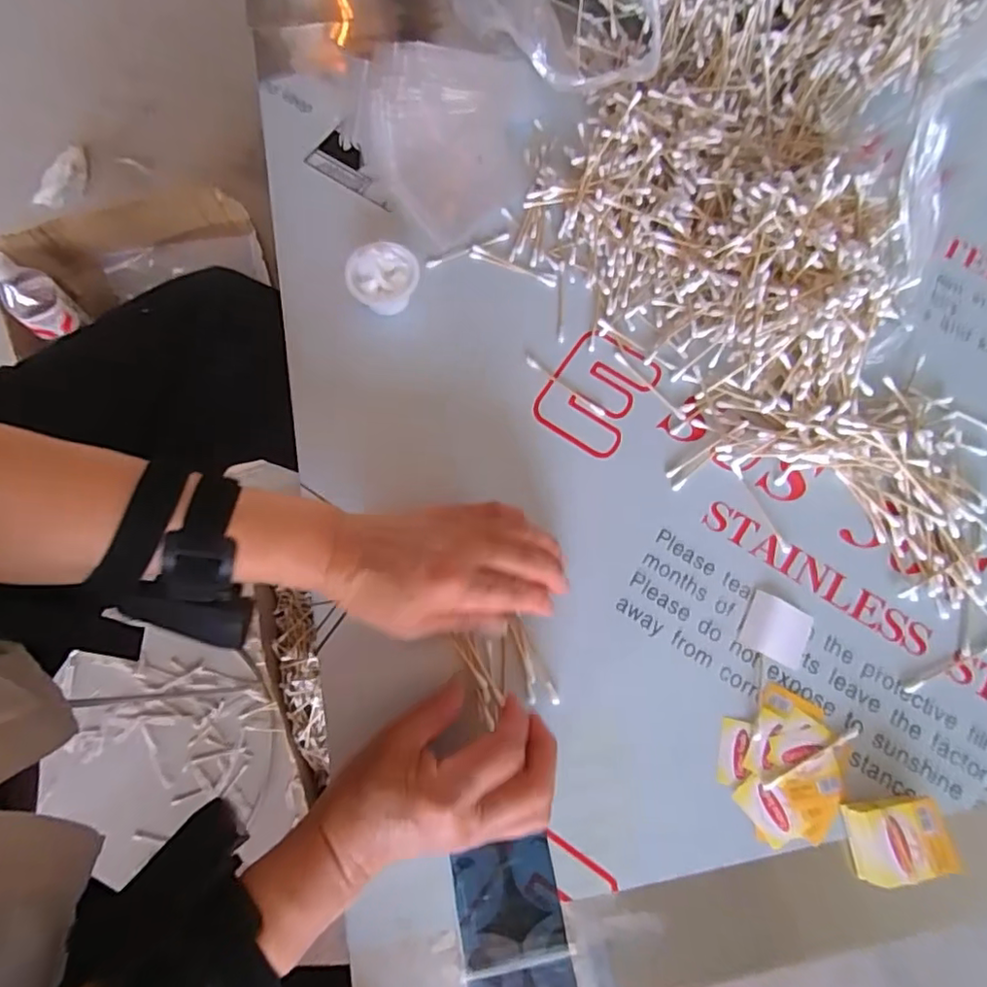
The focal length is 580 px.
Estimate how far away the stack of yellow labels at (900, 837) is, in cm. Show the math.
Edges: (848, 847), (956, 847)
Actual span ≈ 6.4 cm
Span in the image = 956 - 848 = 108 px
Depth = focal length × actual span / span in the image = 580 × 6.4 / 108 = 34.4 cm
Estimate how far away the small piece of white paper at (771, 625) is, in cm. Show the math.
Edges: (745, 617), (808, 643)
Actual span ≈ 4.6 cm
Span in the image = √((808 - 745)² + (643 - 617)²) = 68 px
Depth = focal length × actual span / span in the image = 580 × 4.6 / 68 = 39.2 cm
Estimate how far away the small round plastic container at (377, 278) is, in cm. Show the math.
Edges: (344, 276), (420, 276)
Actual span ≈ 5.9 cm
Span in the image = 420 - 344 = 76 px
Depth = focal length × actual span / span in the image = 580 × 5.9 / 76 = 45.0 cm
